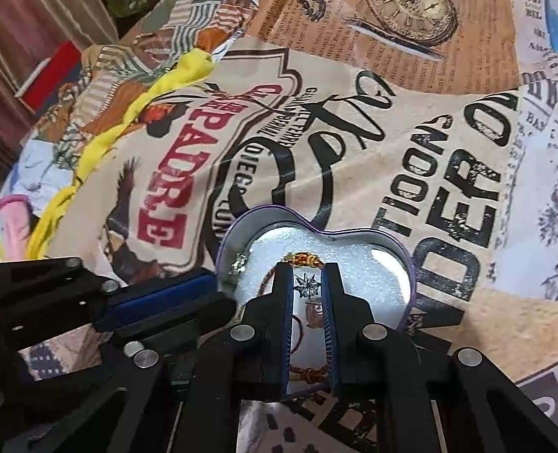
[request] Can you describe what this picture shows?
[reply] A black robot gripper reaches over an open heart-shaped container with small pieces of jewelry inside, resting on fabric printed with words and patterns.
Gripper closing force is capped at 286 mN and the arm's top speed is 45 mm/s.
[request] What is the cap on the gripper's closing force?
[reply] 286 mN
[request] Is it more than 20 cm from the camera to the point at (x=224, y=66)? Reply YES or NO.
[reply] YES
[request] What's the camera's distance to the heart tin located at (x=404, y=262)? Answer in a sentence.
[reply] The distance from the camera to the heart tin located at (x=404, y=262) is 13.4 cm.
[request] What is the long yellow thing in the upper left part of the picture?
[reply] A yellow strip, like a ribbon or strap
